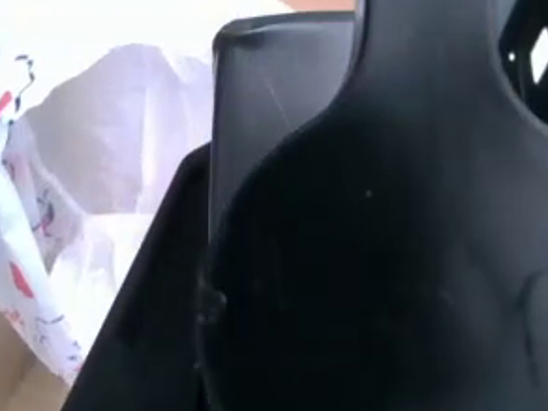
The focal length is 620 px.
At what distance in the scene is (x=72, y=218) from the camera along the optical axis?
49.1cm

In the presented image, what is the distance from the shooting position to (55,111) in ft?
1.464

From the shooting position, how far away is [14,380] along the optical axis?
567 millimetres

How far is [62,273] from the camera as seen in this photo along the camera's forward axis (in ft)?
1.611

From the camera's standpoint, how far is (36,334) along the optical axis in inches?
15.04

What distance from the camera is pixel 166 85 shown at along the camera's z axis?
45.0cm
